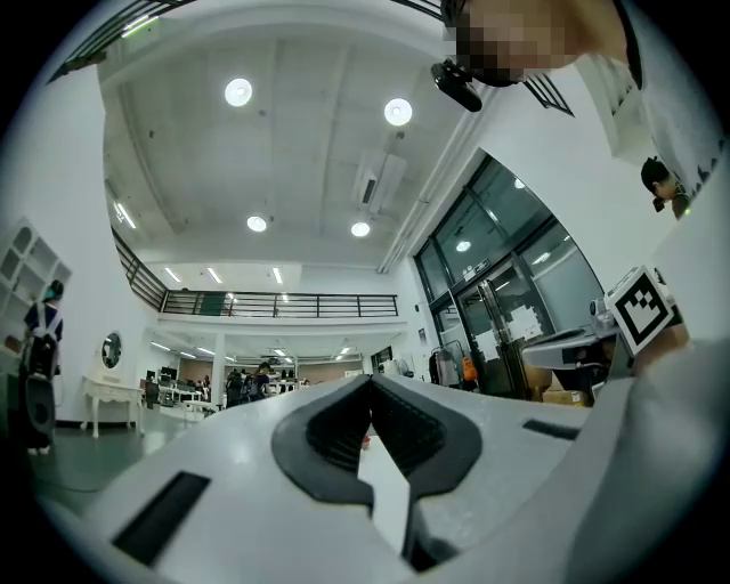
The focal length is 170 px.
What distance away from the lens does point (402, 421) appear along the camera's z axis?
0.264 feet

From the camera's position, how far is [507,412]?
51 mm

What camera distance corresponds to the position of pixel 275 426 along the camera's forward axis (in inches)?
2.16

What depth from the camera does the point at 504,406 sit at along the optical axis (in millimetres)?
54

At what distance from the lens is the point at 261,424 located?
0.179ft

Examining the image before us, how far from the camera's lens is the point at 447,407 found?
0.06 m

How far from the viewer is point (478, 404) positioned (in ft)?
0.20

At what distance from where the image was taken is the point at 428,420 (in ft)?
0.21
